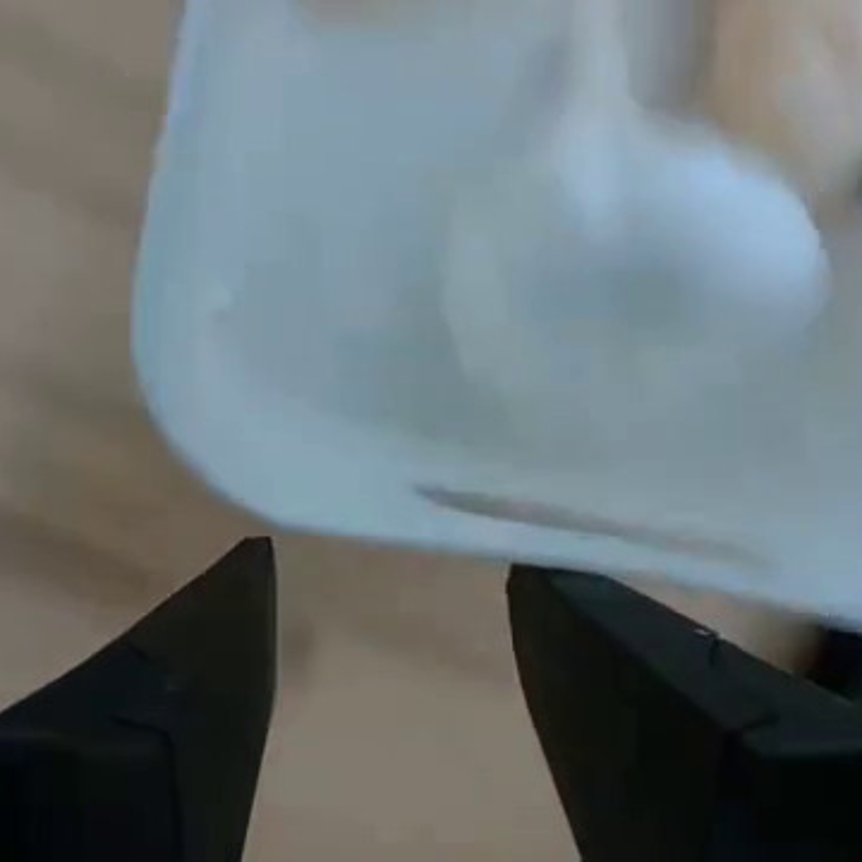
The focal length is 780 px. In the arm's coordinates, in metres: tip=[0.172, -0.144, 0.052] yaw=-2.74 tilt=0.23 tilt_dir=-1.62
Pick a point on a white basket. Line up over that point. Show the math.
White basket: at (312, 247)
Where the gripper would land: (347, 478)
Offset right in the picture: about -0.009 m
Offset up in the picture: about 0.048 m
Picture right, in the arm's axes = (cos(yaw), sin(yaw)) = (cos(-2.74), sin(-2.74)) = (-0.920, -0.391)
Picture up, in the arm's axes = (-sin(yaw), cos(yaw)) = (0.391, -0.920)
Move = offset right * picture right + offset up * picture up = -0.009 * (-0.920, -0.391) + 0.048 * (0.391, -0.920) = (0.027, -0.041) m
Goal = tip + move = (0.172, -0.144) + (0.027, -0.041) = (0.199, -0.185) m
Length of the move = sqrt(0.027^2 + (-0.041)^2) = 0.049 m
Lined up to begin with (within 0.02 m)? 0.049 >= 0.02, so no
